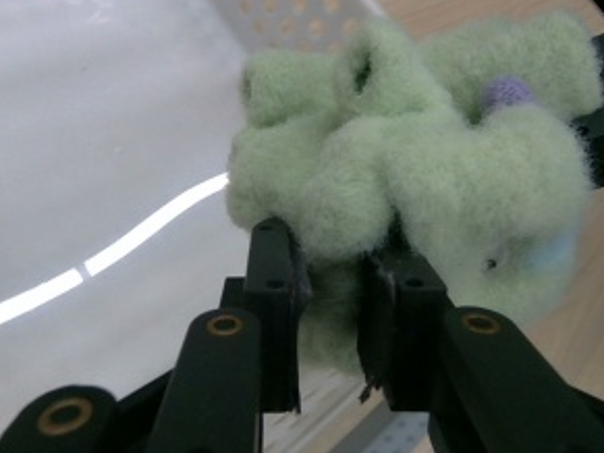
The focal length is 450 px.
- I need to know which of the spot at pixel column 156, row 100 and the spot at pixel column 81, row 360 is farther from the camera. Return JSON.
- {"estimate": "spot at pixel column 156, row 100"}
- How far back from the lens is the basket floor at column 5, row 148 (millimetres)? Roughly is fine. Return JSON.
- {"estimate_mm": 191}
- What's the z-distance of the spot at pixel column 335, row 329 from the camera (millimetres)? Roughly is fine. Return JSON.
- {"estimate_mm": 93}
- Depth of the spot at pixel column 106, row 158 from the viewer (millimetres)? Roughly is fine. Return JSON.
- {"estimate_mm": 208}
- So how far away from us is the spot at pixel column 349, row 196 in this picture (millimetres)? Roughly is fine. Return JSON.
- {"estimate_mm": 79}
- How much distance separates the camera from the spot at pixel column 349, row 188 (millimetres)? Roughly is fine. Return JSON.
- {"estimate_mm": 79}
